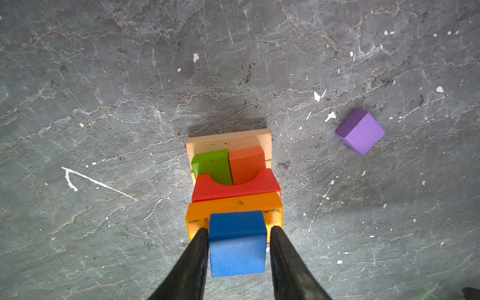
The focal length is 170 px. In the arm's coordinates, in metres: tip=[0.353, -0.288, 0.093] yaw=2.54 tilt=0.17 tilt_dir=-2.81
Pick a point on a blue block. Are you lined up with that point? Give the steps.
Blue block: pixel (237, 233)
Going straight down, the gripper lands at: (238, 239)
Offset right in the picture: about -0.001 m
Offset up in the picture: about 0.010 m
Picture right, in the arm's axes = (cos(yaw), sin(yaw)) = (cos(2.54), sin(2.54)) = (-0.824, 0.566)
Picture up, in the arm's axes = (-sin(yaw), cos(yaw)) = (-0.566, -0.824)
Move = offset right * picture right + offset up * picture up = -0.001 * (-0.824, 0.566) + 0.010 * (-0.566, -0.824) = (-0.005, -0.009) m
New position = tip + move = (0.353, -0.288) + (-0.005, -0.009) = (0.348, -0.297) m
Length of the move = sqrt((-0.005)^2 + (-0.009)^2) = 0.010 m
Lined up (within 0.02 m)? 0.010 < 0.02, so yes
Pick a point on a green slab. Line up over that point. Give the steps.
Green slab: pixel (210, 163)
Going straight down, the gripper lands at: (238, 239)
Offset right in the picture: about -0.017 m
Offset up in the picture: about 0.021 m
Picture right, in the arm's axes = (cos(yaw), sin(yaw)) = (cos(2.54), sin(2.54)) = (-0.824, 0.566)
Picture up, in the arm's axes = (-sin(yaw), cos(yaw)) = (-0.566, -0.824)
Move = offset right * picture right + offset up * picture up = -0.017 * (-0.824, 0.566) + 0.021 * (-0.566, -0.824) = (0.002, -0.027) m
New position = tip + move = (0.353, -0.288) + (0.002, -0.027) = (0.355, -0.315) m
Length of the move = sqrt(0.002^2 + (-0.027)^2) = 0.027 m
Already lined up (within 0.02 m)? 0.027 >= 0.02, so no
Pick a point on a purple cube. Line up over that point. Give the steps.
Purple cube: pixel (360, 131)
Going straight down, the gripper lands at: (238, 239)
Offset right in the picture: about 0.120 m
Offset up in the picture: about 0.037 m
Picture right, in the arm's axes = (cos(yaw), sin(yaw)) = (cos(2.54), sin(2.54)) = (-0.824, 0.566)
Picture up, in the arm's axes = (-sin(yaw), cos(yaw)) = (-0.566, -0.824)
Move = offset right * picture right + offset up * picture up = 0.120 * (-0.824, 0.566) + 0.037 * (-0.566, -0.824) = (-0.120, 0.037) m
New position = tip + move = (0.353, -0.288) + (-0.120, 0.037) = (0.233, -0.251) m
Length of the move = sqrt((-0.120)^2 + 0.037^2) = 0.126 m
Already lined up (within 0.02 m)? 0.126 >= 0.02, so no
